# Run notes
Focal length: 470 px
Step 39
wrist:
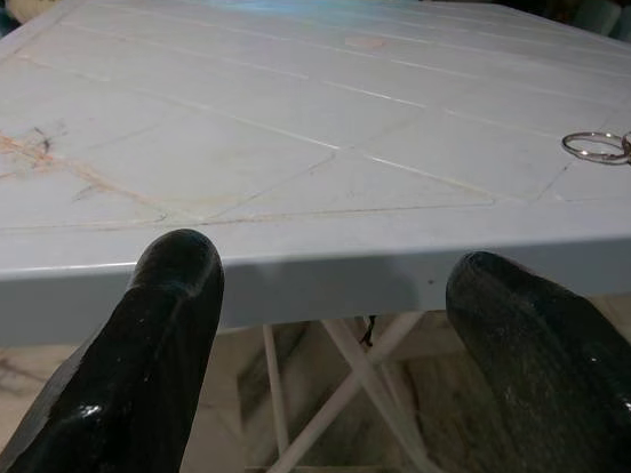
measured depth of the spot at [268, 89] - 15 inches
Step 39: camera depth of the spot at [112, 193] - 10 inches
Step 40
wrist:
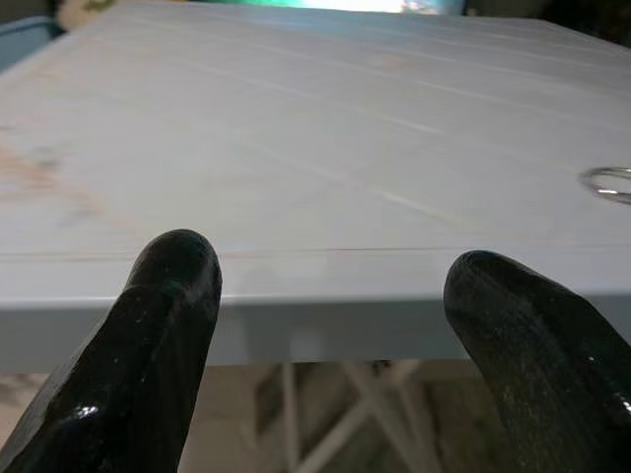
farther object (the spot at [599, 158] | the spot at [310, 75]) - the spot at [310, 75]
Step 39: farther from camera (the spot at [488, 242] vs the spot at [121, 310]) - the spot at [488, 242]
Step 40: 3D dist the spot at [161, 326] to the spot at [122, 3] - 34 inches
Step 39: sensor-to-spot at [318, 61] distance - 19 inches
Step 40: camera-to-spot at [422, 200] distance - 11 inches
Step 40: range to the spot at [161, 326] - 3 inches
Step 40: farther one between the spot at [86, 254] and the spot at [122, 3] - the spot at [122, 3]
